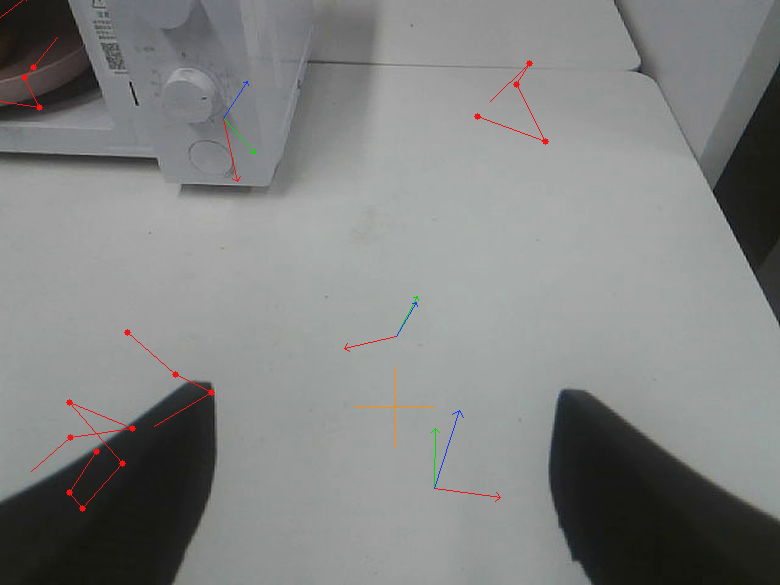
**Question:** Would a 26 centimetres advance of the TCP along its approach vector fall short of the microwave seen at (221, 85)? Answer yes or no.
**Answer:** yes

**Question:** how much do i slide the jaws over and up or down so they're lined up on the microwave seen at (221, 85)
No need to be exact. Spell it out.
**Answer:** left by twelve centimetres, up by four centimetres

